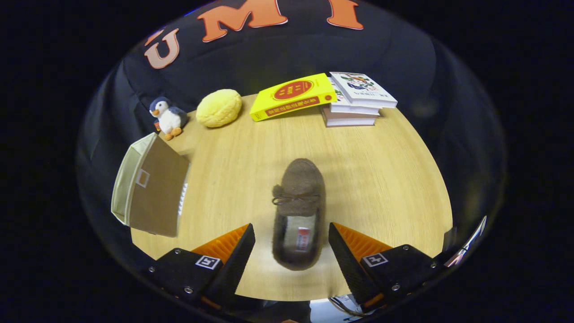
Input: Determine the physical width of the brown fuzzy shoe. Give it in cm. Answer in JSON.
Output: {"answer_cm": 8}
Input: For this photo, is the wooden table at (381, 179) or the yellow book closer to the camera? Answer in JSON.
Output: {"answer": "wooden table"}
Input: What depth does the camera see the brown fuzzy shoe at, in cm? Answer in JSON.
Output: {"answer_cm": 20}
